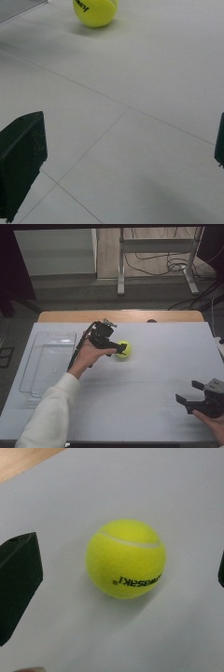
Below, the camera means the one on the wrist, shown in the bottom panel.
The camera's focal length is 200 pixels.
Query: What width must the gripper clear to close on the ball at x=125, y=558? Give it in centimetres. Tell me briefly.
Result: The span of the ball at x=125, y=558 from edge to edge is 6.2 cm.
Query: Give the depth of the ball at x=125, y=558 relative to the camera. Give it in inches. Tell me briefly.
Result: Seen from the camera, the ball at x=125, y=558 lies at a depth of 5.6 in.
